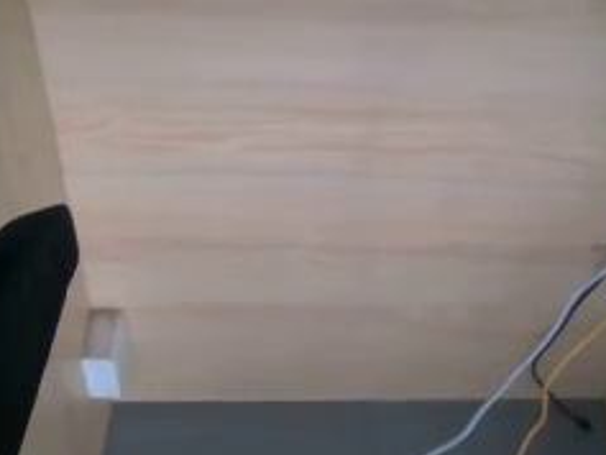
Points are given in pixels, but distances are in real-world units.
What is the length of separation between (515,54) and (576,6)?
69 millimetres

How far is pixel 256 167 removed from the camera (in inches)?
34.71

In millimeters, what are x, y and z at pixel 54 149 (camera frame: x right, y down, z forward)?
(-238, -73, 835)

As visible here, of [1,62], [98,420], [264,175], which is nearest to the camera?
[1,62]

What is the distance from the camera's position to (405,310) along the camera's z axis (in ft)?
3.45

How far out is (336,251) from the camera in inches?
38.27

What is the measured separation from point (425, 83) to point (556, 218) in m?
0.25

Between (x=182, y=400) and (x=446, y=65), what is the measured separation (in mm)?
610

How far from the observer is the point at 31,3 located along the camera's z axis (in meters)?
0.74

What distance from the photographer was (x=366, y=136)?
0.86m

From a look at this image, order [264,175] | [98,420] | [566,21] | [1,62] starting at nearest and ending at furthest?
[1,62] < [566,21] < [264,175] < [98,420]

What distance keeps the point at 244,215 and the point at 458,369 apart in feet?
1.34

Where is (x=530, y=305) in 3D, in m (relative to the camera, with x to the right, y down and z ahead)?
(0.287, 0.101, 1.053)

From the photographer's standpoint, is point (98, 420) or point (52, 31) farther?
point (98, 420)

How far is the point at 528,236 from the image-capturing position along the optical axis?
0.97 metres

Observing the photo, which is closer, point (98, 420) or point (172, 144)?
point (172, 144)

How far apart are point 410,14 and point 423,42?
0.03 meters

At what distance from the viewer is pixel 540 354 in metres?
1.11

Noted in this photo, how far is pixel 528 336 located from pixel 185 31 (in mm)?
604

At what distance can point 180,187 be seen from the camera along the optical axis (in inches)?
35.29

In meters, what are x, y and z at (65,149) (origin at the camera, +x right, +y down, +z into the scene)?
(-0.233, -0.074, 0.851)

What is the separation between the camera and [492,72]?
2.666 ft

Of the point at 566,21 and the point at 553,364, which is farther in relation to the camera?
the point at 553,364
